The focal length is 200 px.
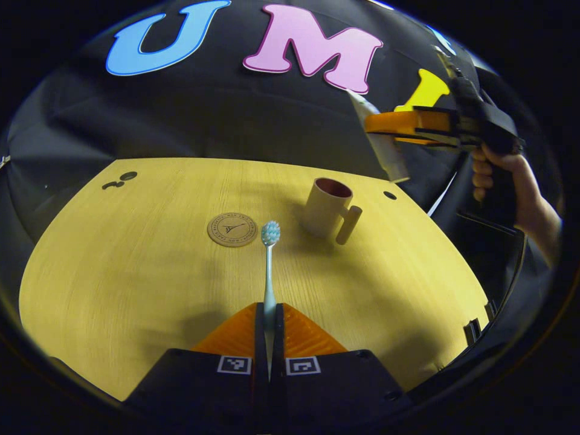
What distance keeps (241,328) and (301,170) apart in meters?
0.588

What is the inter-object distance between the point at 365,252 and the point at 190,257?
30.5 centimetres

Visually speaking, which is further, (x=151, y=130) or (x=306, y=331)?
(x=151, y=130)

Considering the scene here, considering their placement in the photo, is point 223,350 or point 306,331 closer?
point 223,350

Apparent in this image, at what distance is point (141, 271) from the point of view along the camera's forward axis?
210mm

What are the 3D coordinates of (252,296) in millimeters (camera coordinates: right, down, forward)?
(-48, 120, 234)

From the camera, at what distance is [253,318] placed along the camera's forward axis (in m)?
0.108

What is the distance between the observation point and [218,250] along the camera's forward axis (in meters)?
0.286

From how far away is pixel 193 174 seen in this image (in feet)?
1.520

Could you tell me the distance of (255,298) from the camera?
0.233 meters

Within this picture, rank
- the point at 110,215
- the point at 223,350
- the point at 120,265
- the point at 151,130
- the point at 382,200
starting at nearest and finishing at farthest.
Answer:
the point at 223,350, the point at 120,265, the point at 110,215, the point at 151,130, the point at 382,200

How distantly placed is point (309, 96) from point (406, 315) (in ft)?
1.943

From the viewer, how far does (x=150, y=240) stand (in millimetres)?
260

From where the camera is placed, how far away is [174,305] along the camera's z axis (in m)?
0.190

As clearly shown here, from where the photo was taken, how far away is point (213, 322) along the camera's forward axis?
189mm

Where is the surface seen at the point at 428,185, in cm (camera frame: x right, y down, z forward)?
(68.6, -18.3, 76.9)

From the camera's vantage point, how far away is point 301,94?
41.8 centimetres

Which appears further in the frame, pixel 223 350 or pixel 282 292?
pixel 282 292

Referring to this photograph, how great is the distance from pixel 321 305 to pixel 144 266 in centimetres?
26.7

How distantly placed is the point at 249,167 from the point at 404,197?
0.574 m

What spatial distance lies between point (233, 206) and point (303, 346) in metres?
0.347

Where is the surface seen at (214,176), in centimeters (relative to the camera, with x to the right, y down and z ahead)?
(-19.9, -12.4, 47.5)

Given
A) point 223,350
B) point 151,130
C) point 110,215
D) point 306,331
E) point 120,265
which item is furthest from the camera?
point 151,130
